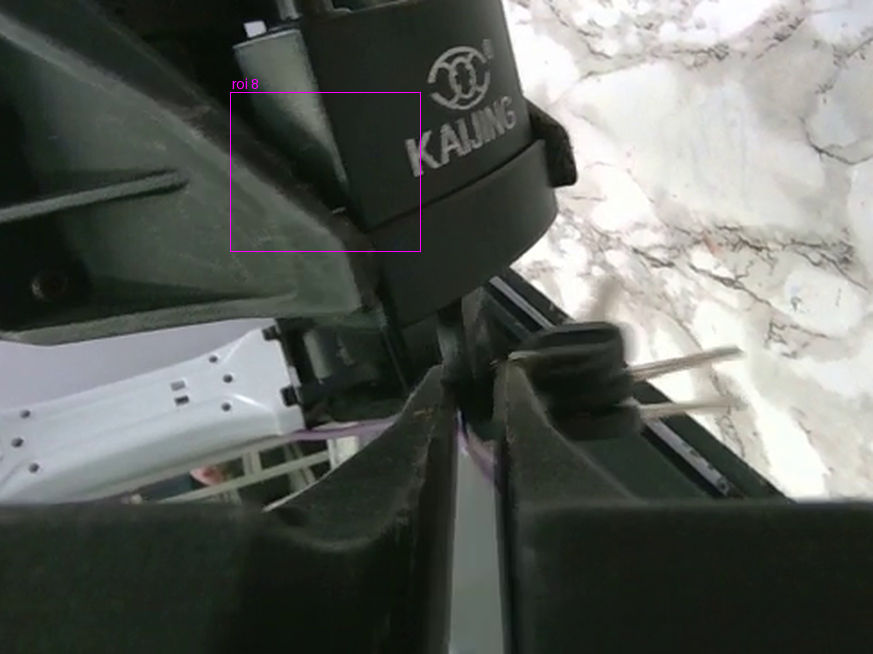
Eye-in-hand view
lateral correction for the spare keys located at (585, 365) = right
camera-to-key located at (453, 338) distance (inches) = 5
